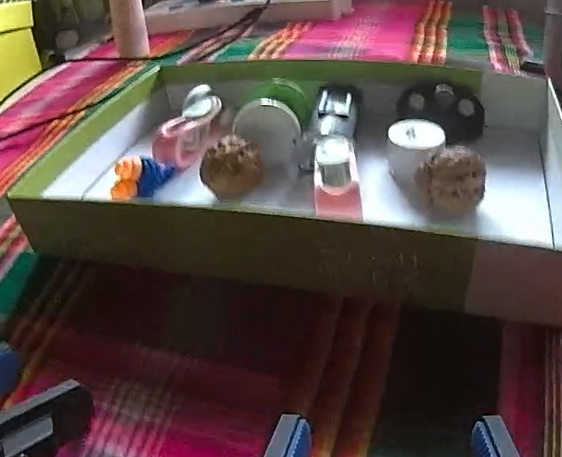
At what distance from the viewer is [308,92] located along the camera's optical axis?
279 millimetres

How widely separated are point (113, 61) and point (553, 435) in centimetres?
50.3

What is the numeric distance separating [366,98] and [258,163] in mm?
88

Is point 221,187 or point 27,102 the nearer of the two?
point 221,187

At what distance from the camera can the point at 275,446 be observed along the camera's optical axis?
9.6cm

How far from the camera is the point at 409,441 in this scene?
123 mm

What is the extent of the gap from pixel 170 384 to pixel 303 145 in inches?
4.89

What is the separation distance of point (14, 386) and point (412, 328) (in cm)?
15.6

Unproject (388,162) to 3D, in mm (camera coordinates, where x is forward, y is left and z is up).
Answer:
(232, -52, 33)

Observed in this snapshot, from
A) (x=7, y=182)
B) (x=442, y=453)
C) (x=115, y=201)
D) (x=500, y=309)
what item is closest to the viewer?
(x=442, y=453)

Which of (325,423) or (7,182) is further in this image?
(7,182)

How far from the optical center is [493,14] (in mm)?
471

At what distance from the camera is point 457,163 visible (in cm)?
18.1

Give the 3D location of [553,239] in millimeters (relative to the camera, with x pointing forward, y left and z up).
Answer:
(171, -109, -2)

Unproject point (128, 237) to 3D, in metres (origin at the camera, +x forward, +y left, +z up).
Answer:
(0.188, 0.062, -0.002)

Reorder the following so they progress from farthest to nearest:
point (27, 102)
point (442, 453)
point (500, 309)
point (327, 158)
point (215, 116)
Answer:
point (27, 102) > point (215, 116) > point (327, 158) > point (500, 309) > point (442, 453)

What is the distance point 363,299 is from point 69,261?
142mm

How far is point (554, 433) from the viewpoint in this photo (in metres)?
0.115

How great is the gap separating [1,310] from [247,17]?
366 mm

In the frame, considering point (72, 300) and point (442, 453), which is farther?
point (72, 300)

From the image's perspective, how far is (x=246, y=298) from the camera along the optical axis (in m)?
0.177

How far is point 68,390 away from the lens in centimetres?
13.6

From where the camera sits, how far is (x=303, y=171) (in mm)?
235
